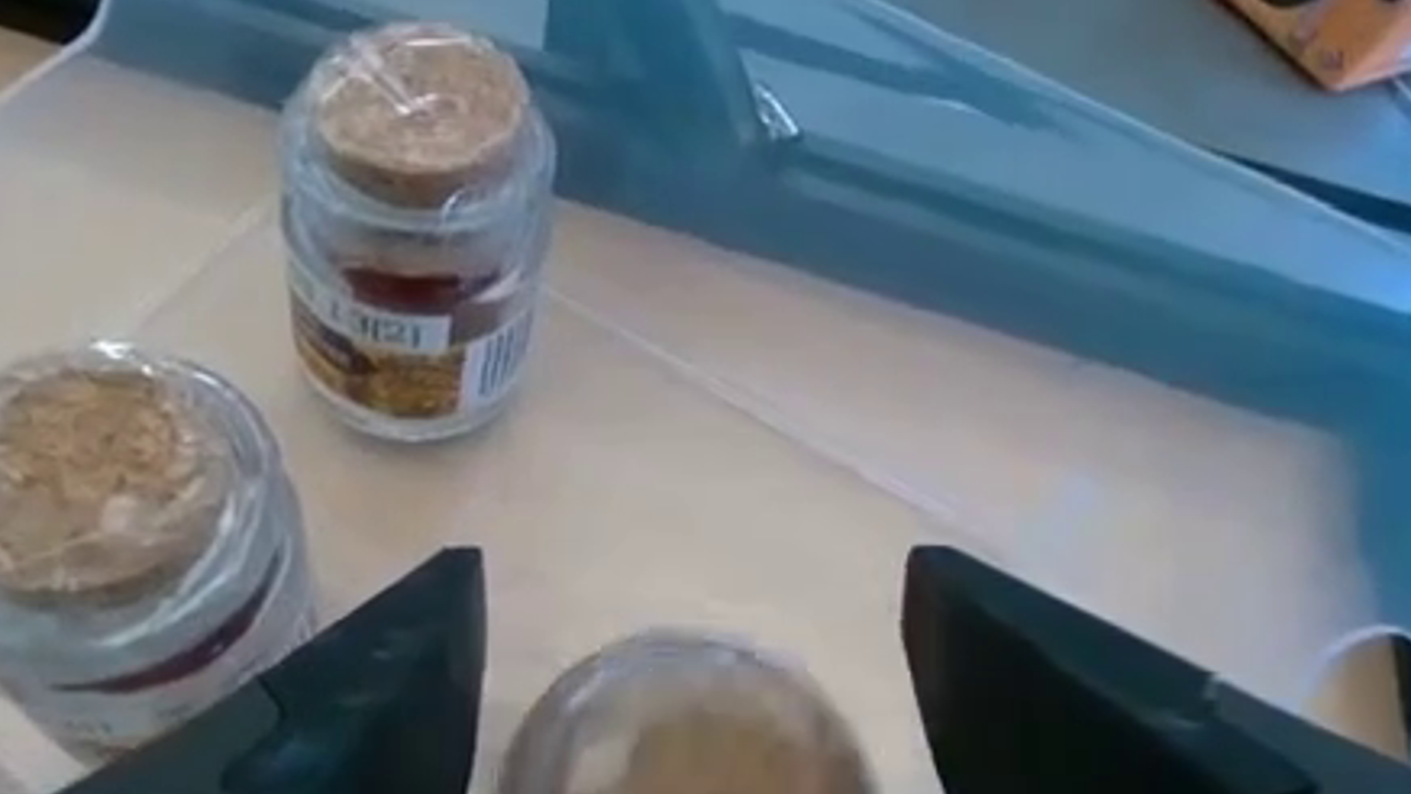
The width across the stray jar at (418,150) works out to 4 cm.
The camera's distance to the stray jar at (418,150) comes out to 14 cm.
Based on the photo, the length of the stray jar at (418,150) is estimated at 7 cm.
